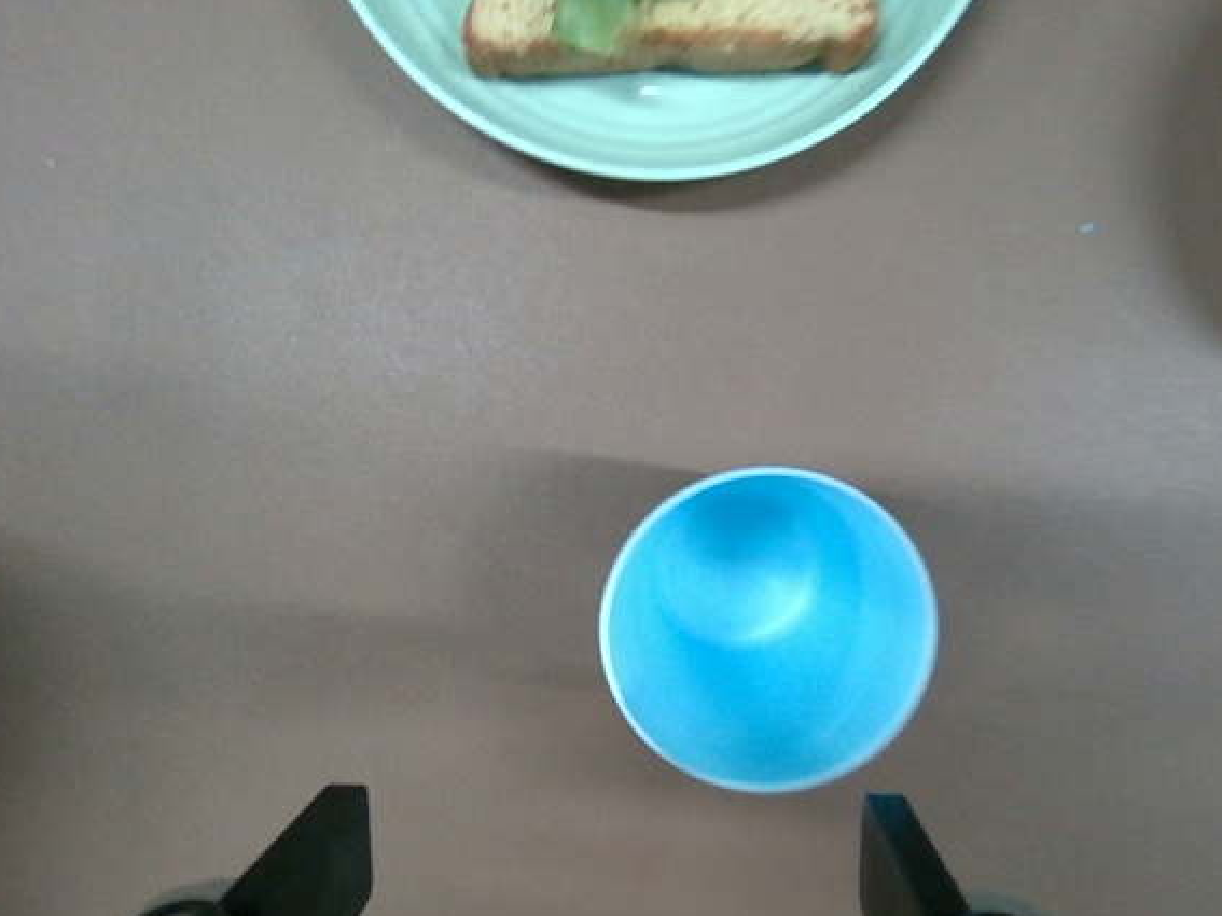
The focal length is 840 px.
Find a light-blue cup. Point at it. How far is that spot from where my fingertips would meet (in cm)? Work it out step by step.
Where the fingertips would meet: pixel (616, 838), depth ≈ 16.4 cm
Light-blue cup: pixel (770, 626), depth ≈ 27.0 cm
Ahead = object depth - fingertip depth = 27.0 - 16.4 = 10.6 cm
Right of the fingertips ≈ 4.3 cm
Down from the fingertips ≈ -2.9 cm
Distance = sqrt(ahead^2 + right^2 + down^2) = sqrt(10.6^2 + 4.3^2 + (-2.9)^2) = 11.8 cm
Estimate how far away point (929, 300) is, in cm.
26.3
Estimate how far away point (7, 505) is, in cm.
26.9
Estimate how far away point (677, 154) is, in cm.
24.4
